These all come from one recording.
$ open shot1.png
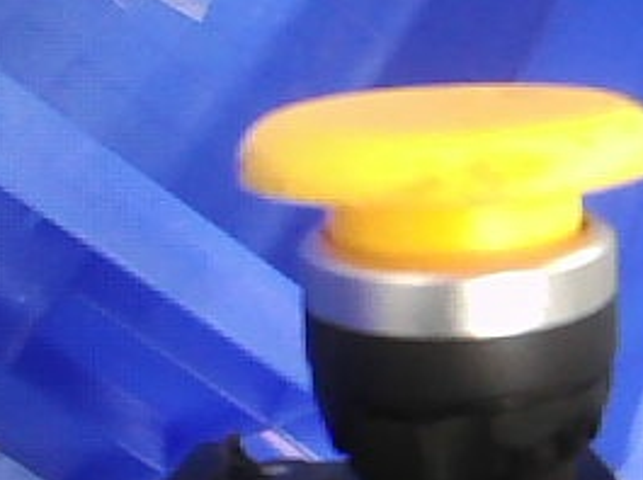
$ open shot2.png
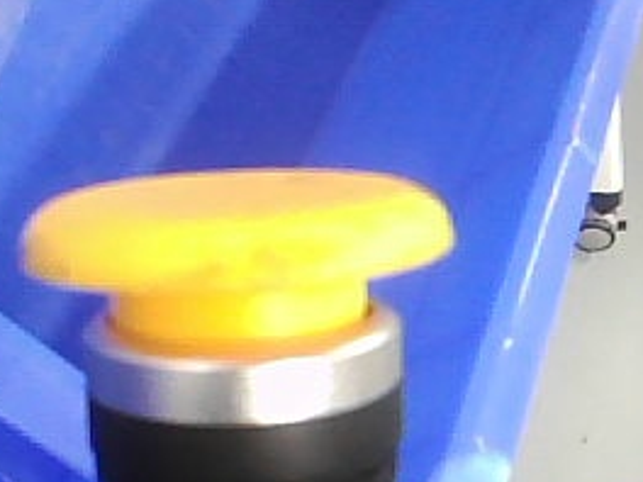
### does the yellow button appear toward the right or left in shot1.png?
right

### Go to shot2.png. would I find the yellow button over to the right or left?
left

